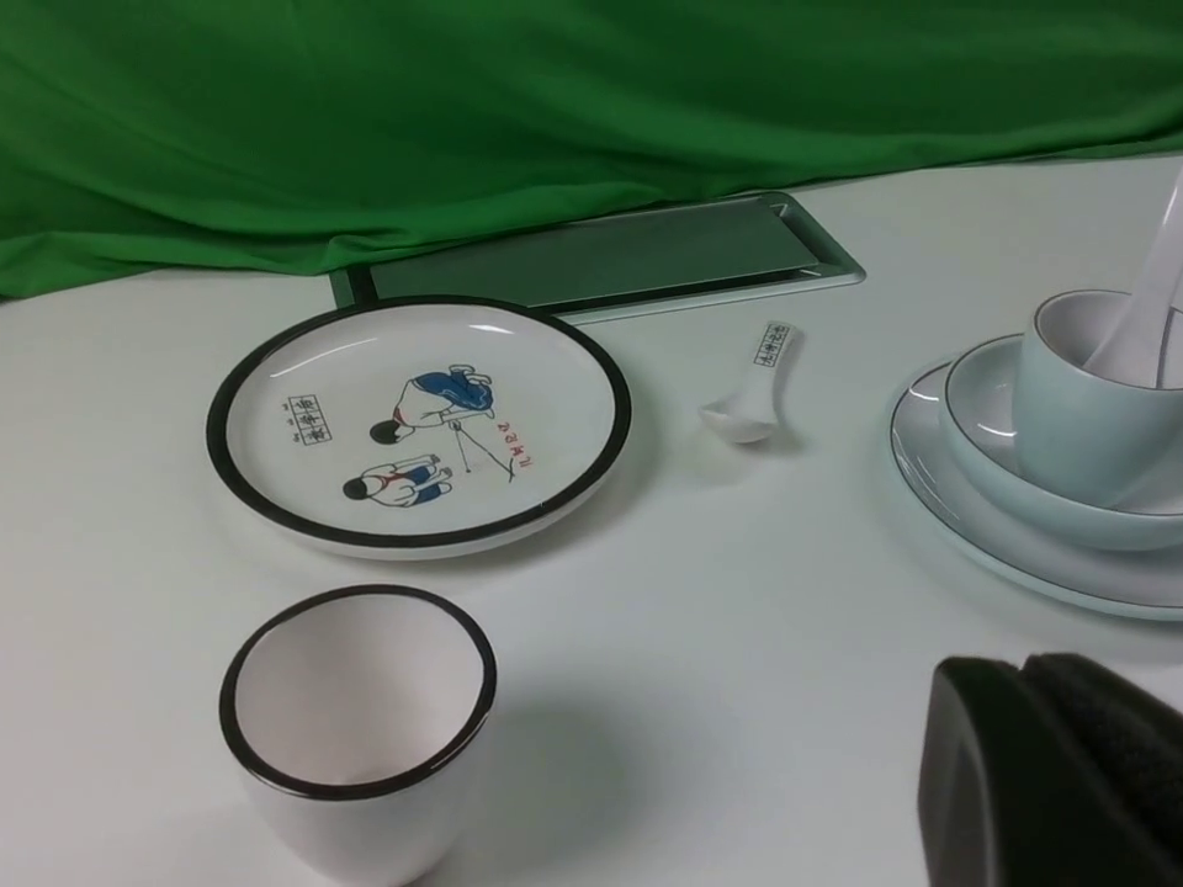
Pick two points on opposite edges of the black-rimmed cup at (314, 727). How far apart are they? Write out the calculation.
Actual size ≈ 7.3 cm
Edges: (218, 713), (484, 752)
Size in pixels = √((484 − 218)² + (752 − 713)²) = 269 px
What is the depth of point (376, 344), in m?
0.569
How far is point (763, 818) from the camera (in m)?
0.375
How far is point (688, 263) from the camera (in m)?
0.658
